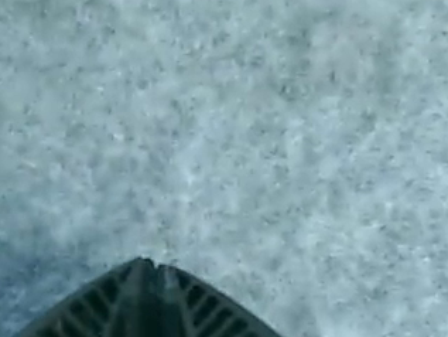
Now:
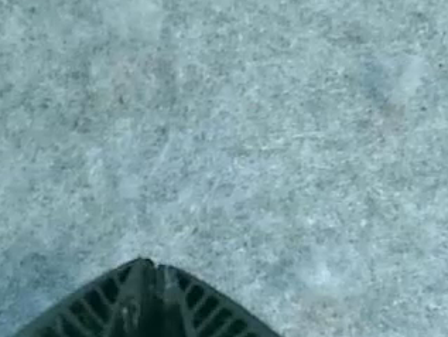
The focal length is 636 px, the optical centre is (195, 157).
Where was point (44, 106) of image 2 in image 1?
[252, 64]
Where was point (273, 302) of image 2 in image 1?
[447, 321]
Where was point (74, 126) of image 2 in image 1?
[278, 91]
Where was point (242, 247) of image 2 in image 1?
[426, 257]
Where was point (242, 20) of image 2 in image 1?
out of view
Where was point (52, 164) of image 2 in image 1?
[251, 125]
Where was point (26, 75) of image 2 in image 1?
[240, 27]
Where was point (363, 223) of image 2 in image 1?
out of view
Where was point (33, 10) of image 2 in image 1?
out of view
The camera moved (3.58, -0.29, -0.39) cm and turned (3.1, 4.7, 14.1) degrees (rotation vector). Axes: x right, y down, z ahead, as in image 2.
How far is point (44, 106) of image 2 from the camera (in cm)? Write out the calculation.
Match in image 1: (252, 64)
Lens distortion: small
Without the rotation = (252, 64) rotated by (-3.1, -4.7, -14.1) degrees = (180, 94)
Parallax in x = 180 − 44 = 136 px
Pixels from centre = 180 − 195 = -15 px
Depth = (focal length × move right − pixels from centre × move ahead) / parallax = (636 × 3.58 − (-15) × (-0.39)) / 136 = (2276.88 − 5.85) / 136 = 2271.03 / 136 = 16.7 cm
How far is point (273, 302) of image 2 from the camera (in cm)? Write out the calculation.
Match in image 1: (447, 321)
Lens distortion: small
Without the rotation = (447, 321) rotated by (-3.1, -4.7, -14.1) degrees = (427, 293)
Parallax in x = 427 − 273 = 154 px
Pixels from centre = 427 − 195 = 232 px
Depth = (focal length × move right − pixels from centre × move ahead) / parallax = (636 × 3.58 − 232 × (-0.39)) / 154 = (2276.88 − (-90.48)) / 154 = 2367.36 / 154 = 15.4 cm
